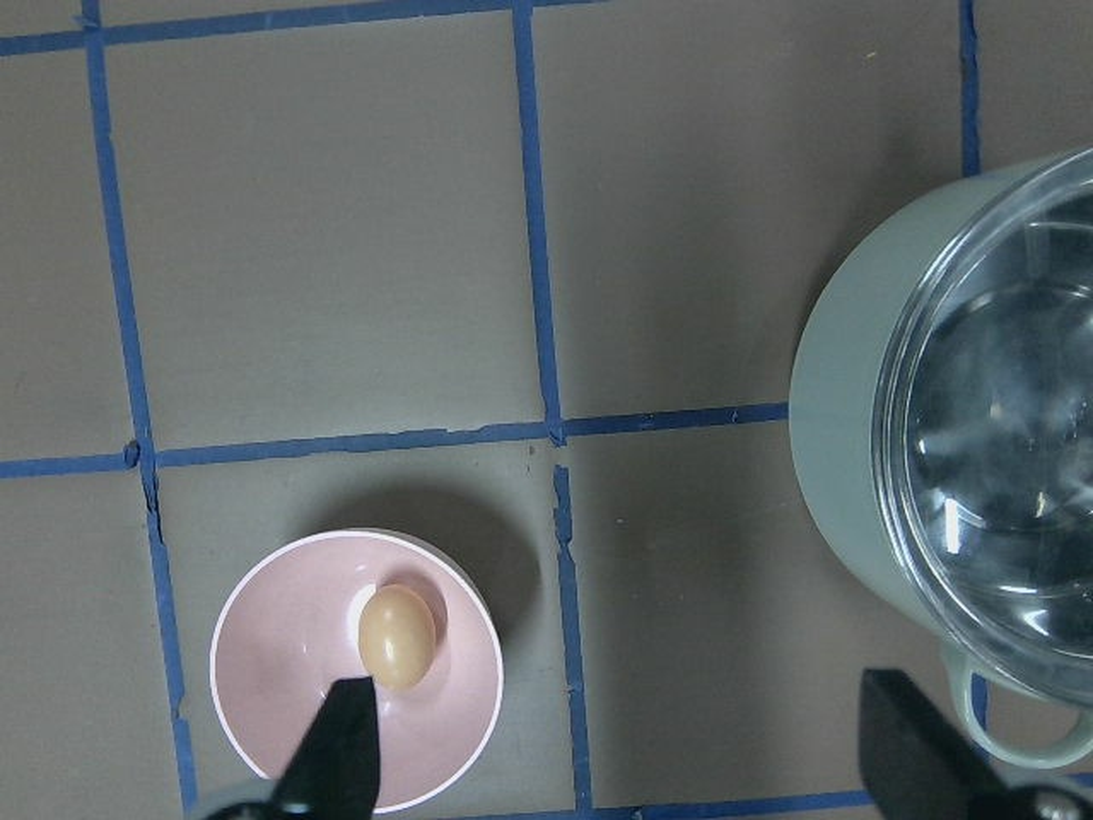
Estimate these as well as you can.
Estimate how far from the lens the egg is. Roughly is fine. Around 43 centimeters
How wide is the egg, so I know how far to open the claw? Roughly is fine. Around 4 centimeters
